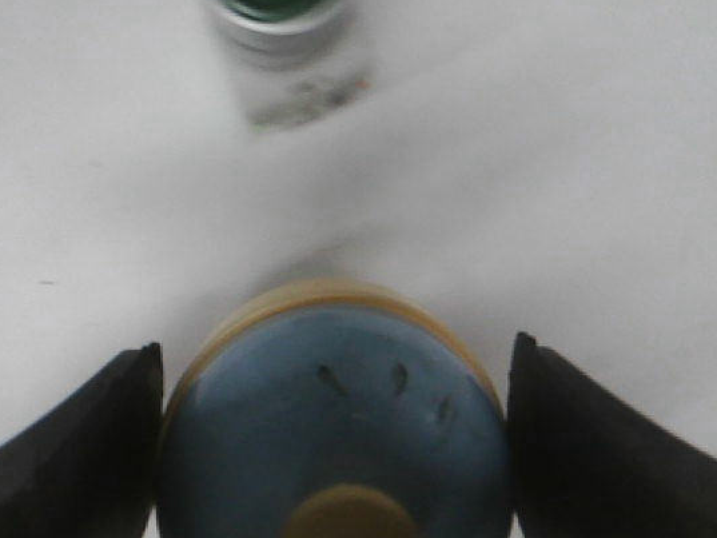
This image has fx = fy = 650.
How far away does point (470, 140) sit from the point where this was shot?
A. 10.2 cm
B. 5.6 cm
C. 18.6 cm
C
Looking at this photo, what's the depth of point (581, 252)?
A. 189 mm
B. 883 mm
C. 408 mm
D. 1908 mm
A
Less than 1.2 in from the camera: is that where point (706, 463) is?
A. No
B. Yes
A
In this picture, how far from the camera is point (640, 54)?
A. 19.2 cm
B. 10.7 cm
A
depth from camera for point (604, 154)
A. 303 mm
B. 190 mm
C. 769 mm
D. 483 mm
B
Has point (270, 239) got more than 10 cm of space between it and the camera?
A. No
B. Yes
B
